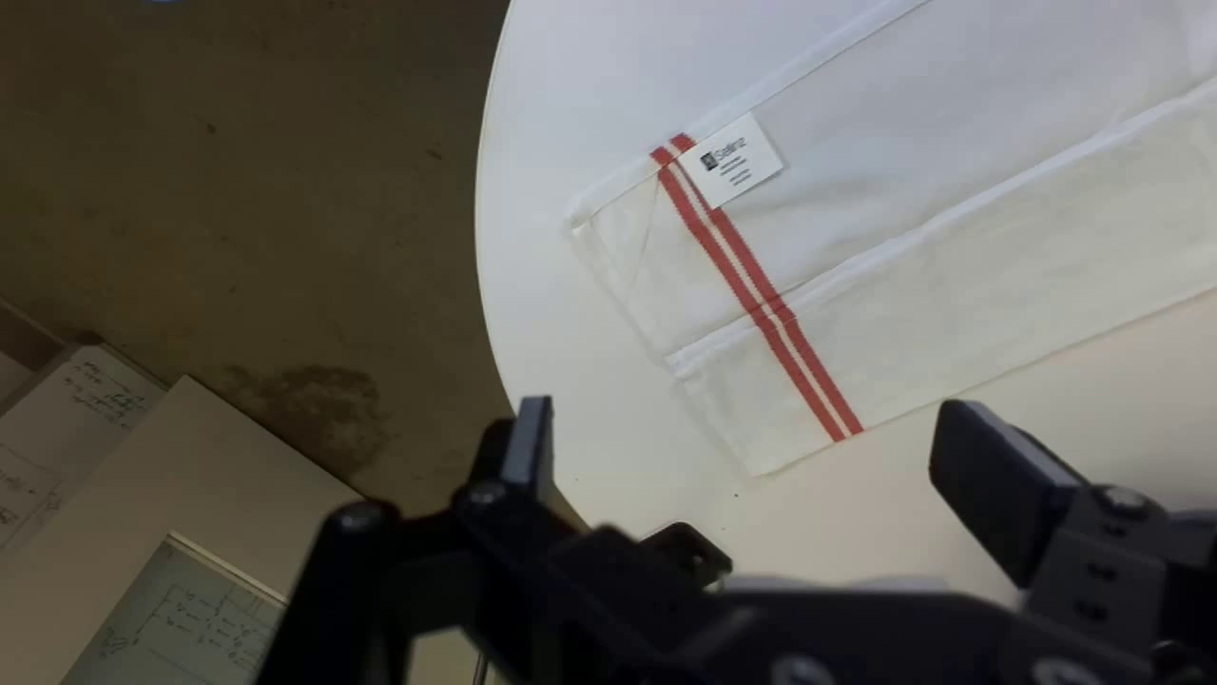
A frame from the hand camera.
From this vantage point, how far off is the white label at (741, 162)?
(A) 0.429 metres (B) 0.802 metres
A
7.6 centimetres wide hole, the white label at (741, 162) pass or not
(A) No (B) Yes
B
